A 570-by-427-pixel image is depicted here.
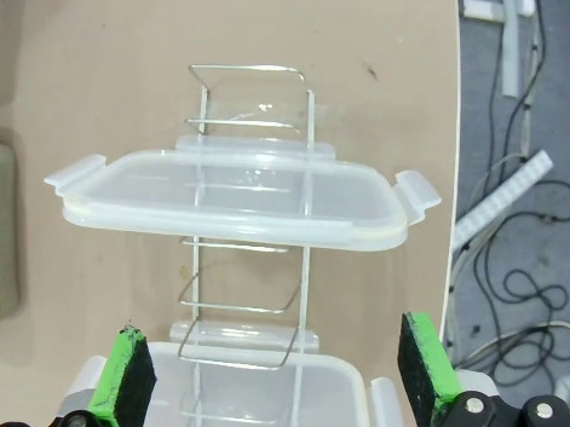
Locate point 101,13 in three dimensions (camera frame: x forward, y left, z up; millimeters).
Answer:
(359, 172, 189)

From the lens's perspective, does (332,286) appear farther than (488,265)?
No

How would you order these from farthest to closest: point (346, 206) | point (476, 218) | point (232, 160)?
point (476, 218), point (232, 160), point (346, 206)

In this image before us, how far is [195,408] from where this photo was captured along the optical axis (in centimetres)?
37.1

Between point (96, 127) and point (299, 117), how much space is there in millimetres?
180

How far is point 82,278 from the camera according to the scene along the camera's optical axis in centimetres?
36.9

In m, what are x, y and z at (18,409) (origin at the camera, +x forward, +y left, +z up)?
(0.381, 0.291, -0.209)

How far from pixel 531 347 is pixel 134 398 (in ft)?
5.386

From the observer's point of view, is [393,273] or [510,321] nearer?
[393,273]

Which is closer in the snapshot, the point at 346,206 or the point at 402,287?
the point at 346,206

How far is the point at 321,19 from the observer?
35.3cm

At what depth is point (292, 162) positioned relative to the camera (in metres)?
0.342

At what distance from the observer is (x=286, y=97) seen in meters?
0.356

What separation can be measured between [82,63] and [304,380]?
351mm

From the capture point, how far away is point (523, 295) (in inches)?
54.13

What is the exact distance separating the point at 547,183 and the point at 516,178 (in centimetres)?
13.7

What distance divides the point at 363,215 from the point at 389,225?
0.59 inches

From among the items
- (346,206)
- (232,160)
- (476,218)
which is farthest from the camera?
(476,218)

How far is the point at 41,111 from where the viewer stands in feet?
1.192

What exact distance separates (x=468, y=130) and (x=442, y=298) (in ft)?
3.772

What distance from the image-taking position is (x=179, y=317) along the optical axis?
0.368 m

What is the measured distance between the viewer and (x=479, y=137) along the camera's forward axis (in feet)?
4.418

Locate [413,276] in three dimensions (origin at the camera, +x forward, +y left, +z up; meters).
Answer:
(0.359, -0.109, -0.053)
